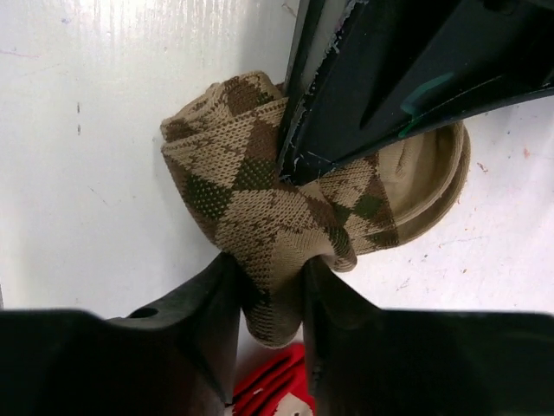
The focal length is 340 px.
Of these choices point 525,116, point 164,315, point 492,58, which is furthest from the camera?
point 525,116

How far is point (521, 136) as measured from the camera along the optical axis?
177mm

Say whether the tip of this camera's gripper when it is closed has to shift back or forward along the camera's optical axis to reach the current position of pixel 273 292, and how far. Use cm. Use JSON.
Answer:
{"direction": "back", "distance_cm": 2.8}

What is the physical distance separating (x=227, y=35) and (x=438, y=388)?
134 mm

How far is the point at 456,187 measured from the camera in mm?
155

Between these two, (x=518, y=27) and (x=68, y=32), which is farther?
(x=68, y=32)

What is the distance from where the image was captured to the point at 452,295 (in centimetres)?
20.5

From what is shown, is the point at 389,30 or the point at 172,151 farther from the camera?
the point at 172,151

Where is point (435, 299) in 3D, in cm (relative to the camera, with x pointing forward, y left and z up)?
(20.3, -9.1, -5.6)

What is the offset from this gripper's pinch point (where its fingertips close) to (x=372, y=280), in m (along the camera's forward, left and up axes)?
(0.037, -0.054, -0.022)

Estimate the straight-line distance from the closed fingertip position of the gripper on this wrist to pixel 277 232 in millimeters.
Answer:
37

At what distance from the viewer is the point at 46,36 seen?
0.117m

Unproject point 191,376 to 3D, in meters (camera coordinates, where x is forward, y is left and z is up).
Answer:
(0.065, 0.018, -0.033)

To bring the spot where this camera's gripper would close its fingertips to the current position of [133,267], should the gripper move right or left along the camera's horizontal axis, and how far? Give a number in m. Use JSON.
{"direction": "left", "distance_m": 0.062}

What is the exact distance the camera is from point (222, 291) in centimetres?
9.3

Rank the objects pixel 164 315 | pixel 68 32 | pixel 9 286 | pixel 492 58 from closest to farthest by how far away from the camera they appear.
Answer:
pixel 164 315, pixel 492 58, pixel 68 32, pixel 9 286

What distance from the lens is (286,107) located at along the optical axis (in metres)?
0.110

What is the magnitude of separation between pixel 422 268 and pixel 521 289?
0.082 m

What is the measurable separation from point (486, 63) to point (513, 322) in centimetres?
8.7

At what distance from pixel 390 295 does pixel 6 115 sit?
0.639 ft

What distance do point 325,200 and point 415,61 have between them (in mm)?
56

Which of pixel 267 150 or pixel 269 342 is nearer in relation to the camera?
pixel 267 150

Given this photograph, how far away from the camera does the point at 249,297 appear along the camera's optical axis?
12.4cm

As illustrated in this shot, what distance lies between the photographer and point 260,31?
0.132 meters

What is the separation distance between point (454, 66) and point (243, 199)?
0.072m

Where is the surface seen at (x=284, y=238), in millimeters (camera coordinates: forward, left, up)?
(115, 0, -11)

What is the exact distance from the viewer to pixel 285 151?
10.9 centimetres
